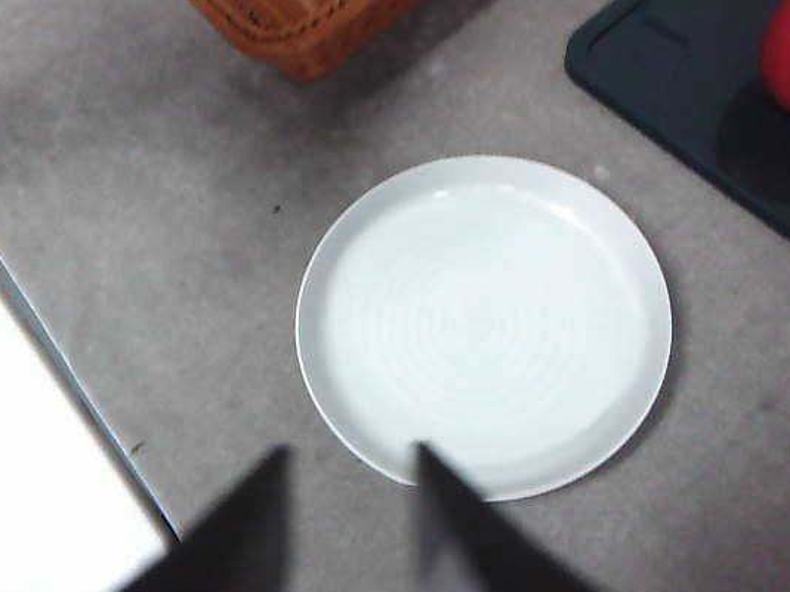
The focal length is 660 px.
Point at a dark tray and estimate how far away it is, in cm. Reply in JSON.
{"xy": [667, 55], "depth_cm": 39.3}
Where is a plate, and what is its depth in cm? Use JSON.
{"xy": [483, 317], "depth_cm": 35.3}
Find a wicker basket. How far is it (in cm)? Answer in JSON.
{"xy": [272, 17], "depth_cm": 46.1}
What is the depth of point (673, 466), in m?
0.310
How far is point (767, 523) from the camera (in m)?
0.294
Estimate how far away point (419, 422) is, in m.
0.337
